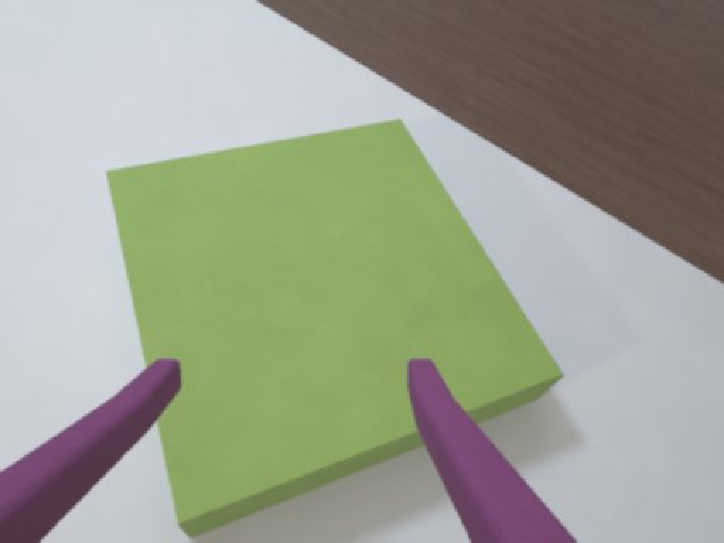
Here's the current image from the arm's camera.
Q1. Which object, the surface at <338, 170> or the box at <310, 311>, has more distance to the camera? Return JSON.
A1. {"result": "surface at <338, 170>"}

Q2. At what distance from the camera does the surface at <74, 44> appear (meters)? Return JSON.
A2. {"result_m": 0.438}

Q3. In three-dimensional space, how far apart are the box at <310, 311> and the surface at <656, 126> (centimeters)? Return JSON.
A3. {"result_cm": 208.3}

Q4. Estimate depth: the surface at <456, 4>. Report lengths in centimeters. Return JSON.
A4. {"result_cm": 225.5}

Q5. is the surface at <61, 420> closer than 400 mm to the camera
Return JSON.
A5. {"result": true}

